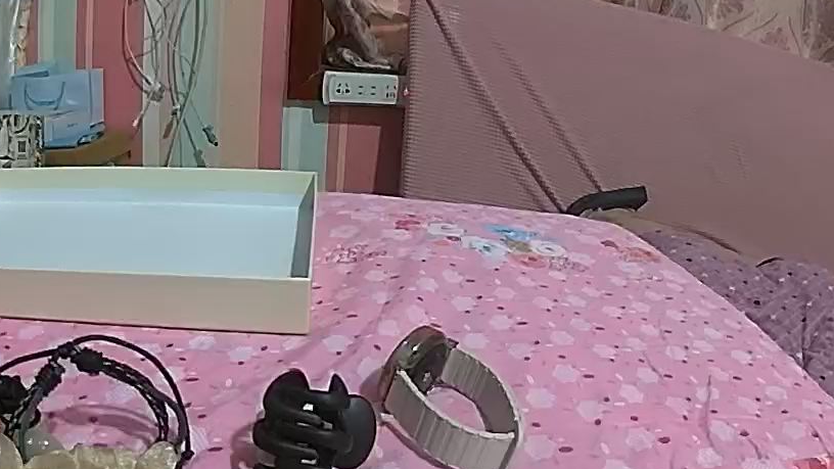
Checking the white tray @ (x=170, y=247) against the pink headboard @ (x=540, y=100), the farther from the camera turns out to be the pink headboard.
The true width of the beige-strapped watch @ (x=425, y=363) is 68 millimeters.
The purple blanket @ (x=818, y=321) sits 761 millimeters from the camera.
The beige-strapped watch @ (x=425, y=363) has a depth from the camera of 290 millimeters.
